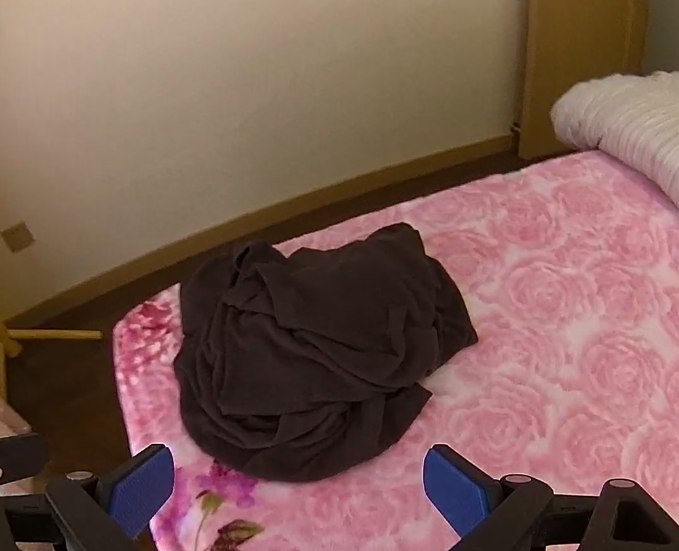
- distance camera point (613,43)
Use millimeters. A rough figure will do. Write numbers in words.
- One thousand five hundred seventy-four millimetres.
- How far away from the viewer does point (247,106) sit, in millimeters? A rough figure will do. Write numbers in words.
- One thousand three hundred forty-eight millimetres.
- Now find how far point (247,106) is from point (183,462). Use millimeters. A rough figure will do. Write numbers in words.
- One thousand one hundred forty-seven millimetres.
- Tell me the distance from the viewpoint to point (183,462). Use millimeters. A rough figure will do. Write numbers in words.
- Four hundred forty-three millimetres.
- Can you tell how far point (58,77) is from the camera, in millimeters? A rough figure will do. Write numbers in words.
- One thousand thirty-three millimetres.
